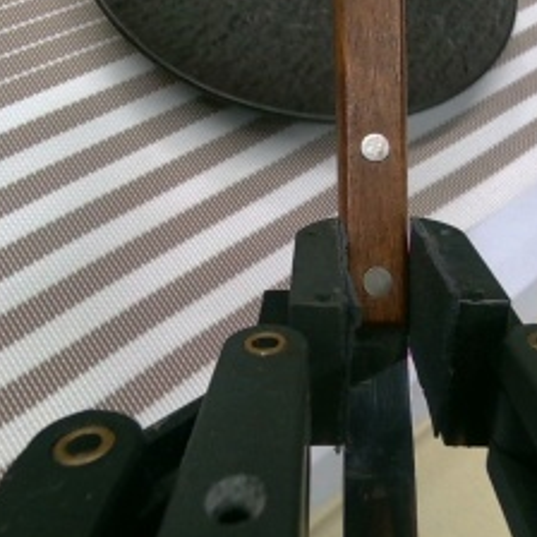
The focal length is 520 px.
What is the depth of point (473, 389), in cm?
8.0
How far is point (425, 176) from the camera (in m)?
0.233
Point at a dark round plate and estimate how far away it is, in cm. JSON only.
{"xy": [228, 25], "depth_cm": 23.1}
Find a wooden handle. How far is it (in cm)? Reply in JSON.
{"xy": [384, 269], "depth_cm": 10.0}
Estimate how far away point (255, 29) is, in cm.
23.3
